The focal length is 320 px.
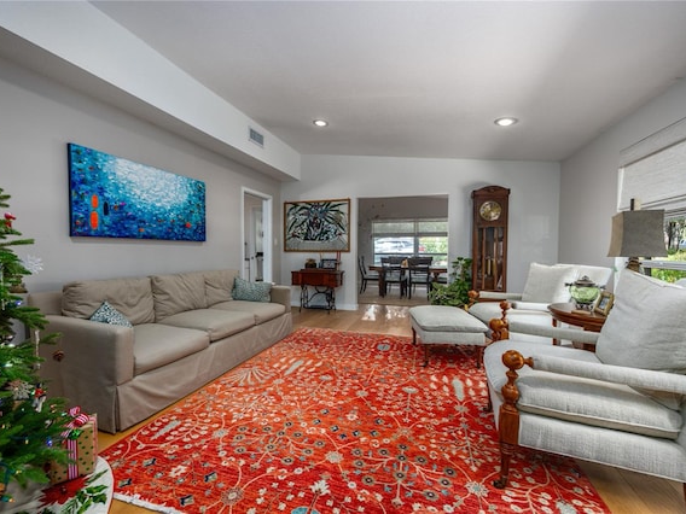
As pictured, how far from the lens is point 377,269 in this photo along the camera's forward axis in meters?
7.26

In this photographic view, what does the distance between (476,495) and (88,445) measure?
1644 millimetres

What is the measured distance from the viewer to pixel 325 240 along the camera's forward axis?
5.60 m

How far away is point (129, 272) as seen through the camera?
9.25 feet

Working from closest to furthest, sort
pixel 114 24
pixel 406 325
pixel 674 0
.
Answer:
pixel 674 0
pixel 114 24
pixel 406 325

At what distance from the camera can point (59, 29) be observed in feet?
6.10

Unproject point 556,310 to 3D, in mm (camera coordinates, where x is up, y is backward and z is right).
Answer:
(-377, -2323, 1492)

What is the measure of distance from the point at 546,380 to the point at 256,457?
1.42 metres

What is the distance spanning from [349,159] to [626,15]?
154 inches

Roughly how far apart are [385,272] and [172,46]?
5.83 m

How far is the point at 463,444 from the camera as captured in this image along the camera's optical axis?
178 cm

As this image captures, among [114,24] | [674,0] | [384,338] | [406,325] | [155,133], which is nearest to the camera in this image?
[674,0]

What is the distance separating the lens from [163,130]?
3.11 meters

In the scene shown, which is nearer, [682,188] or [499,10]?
[499,10]

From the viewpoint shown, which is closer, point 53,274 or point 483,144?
point 53,274

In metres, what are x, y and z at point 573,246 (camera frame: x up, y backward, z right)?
(0.13, -4.32, 2.99)

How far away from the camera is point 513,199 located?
498cm

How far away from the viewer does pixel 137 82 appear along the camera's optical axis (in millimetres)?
2372

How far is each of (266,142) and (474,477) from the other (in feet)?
13.6

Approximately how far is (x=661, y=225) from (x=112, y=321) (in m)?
3.48

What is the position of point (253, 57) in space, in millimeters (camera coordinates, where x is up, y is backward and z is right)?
(1568, -2489, -710)

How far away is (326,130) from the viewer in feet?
13.7

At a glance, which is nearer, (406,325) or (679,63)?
(679,63)
